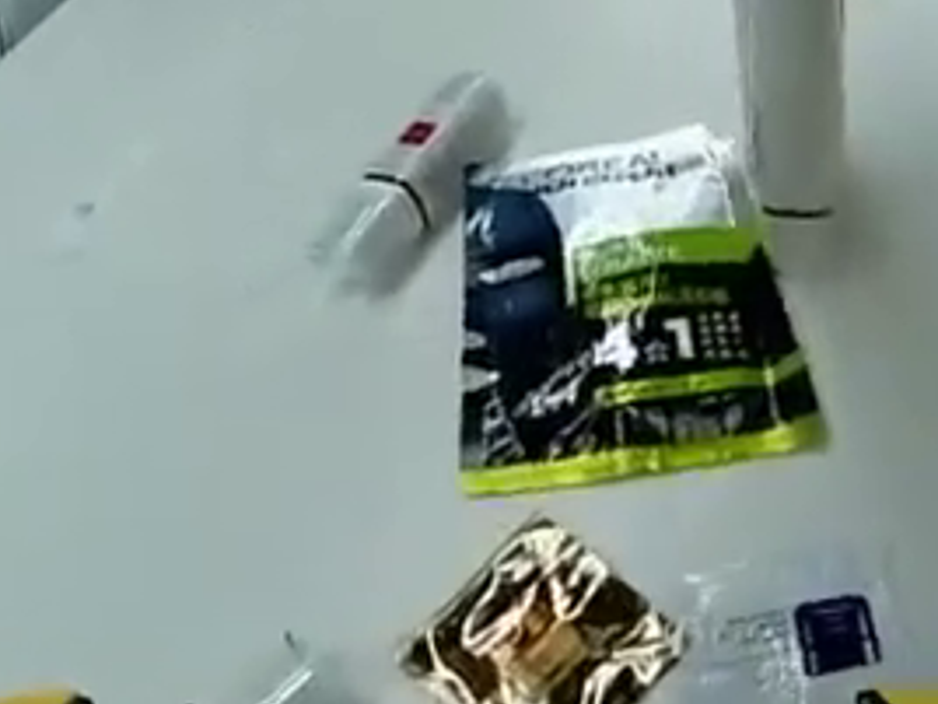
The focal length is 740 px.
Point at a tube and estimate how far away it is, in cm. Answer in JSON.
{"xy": [782, 19], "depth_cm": 16.6}
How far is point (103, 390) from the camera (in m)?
0.32
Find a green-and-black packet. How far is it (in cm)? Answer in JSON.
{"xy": [621, 306], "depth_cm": 25.6}
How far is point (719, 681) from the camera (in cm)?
17.7
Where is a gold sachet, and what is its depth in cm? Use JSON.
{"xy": [540, 649], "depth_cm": 19.8}
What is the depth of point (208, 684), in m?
0.22
